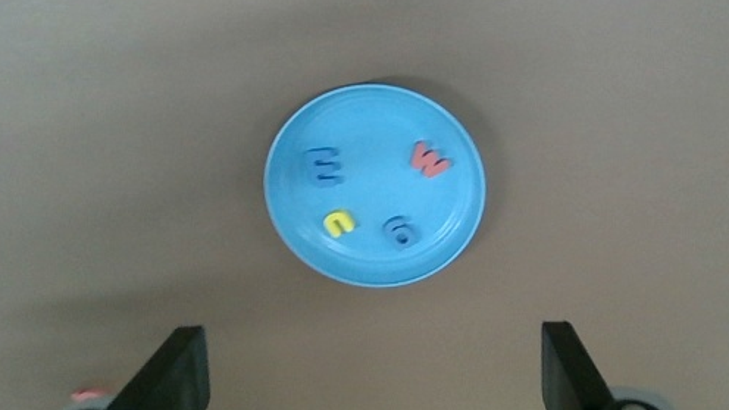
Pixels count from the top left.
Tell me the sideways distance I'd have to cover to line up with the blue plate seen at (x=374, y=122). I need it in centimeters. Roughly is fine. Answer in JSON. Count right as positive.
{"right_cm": -2}
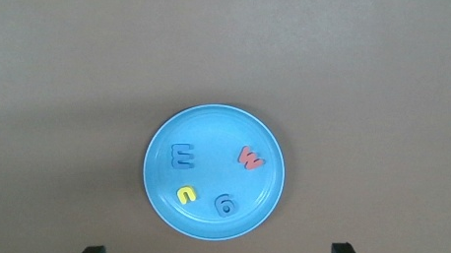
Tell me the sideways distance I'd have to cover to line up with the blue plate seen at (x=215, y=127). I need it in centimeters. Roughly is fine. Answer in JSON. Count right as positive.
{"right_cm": -3}
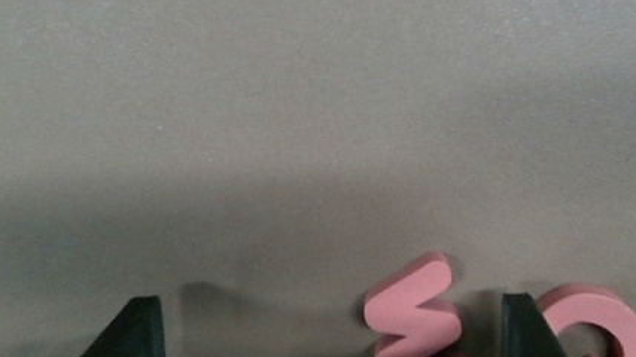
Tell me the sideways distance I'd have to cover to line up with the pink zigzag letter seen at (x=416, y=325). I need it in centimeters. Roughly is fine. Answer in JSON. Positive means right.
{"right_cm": 2}
